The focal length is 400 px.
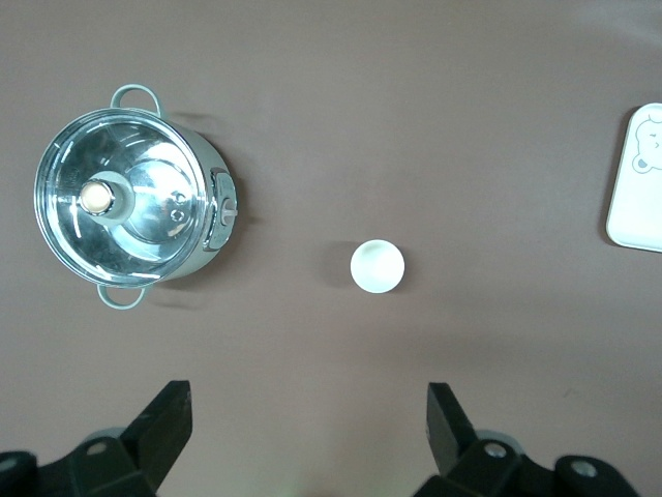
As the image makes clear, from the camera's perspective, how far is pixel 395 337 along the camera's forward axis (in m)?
0.672

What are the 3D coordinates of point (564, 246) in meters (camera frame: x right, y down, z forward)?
(0.371, -0.010, 0.643)

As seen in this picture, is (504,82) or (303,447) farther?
(303,447)

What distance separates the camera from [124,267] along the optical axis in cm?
59.6

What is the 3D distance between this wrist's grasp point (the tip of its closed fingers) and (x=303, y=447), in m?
0.604

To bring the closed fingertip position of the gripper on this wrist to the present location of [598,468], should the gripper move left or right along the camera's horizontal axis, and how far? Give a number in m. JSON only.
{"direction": "right", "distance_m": 0.073}

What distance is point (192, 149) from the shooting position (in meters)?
0.542

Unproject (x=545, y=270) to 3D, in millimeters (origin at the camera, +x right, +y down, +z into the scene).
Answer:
(343, 29, 648)

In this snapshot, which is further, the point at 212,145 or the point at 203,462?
the point at 203,462

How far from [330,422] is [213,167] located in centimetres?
46.4

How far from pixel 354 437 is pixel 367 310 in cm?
22.5

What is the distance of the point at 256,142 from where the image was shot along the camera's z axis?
25.95 inches

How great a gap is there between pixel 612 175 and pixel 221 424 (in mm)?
771

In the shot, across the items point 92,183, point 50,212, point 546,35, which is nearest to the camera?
point 92,183

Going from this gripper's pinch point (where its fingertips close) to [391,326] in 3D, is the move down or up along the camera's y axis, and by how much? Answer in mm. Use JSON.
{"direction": "down", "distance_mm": 61}

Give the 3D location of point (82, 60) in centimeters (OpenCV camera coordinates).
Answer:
(-42.2, -32.2, 66.5)

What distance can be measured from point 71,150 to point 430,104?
21.12 inches

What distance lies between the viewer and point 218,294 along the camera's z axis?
0.685 meters

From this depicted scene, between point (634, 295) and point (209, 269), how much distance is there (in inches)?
27.57

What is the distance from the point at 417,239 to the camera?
657 millimetres

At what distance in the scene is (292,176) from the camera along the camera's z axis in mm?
660

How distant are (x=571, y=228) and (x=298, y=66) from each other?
51.1 centimetres

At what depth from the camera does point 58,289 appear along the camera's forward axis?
2.293 feet

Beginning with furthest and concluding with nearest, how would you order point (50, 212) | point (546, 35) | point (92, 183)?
point (546, 35)
point (50, 212)
point (92, 183)

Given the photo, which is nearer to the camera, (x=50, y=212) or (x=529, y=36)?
(x=50, y=212)

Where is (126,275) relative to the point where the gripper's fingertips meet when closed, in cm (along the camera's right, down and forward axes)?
(-28.7, -2.9, 40.6)

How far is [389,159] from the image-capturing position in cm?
64.9
